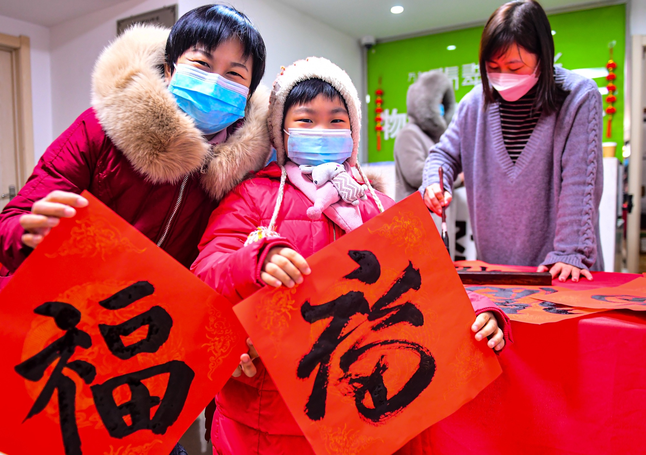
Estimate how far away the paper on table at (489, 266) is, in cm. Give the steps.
Edge pixels: (454, 265), (536, 267)
Actual size ≈ 26.7 cm
Size in pixels = √((536 - 454)² + (267 - 265)²) = 82 px
Focal length ≈ 400 px
Distance from the camera = focal length × actual size / size in pixels = 400 × 26.7 / 82 = 130.2 cm
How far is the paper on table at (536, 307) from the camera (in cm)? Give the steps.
Edge pixels: (465, 286), (606, 310)
Actual size ≈ 32.1 cm
Size in pixels = √((606 - 465)² + (310 - 286)²) = 143 px
Distance from the camera = focal length × actual size / size in pixels = 400 × 32.1 / 143 = 89.8 cm
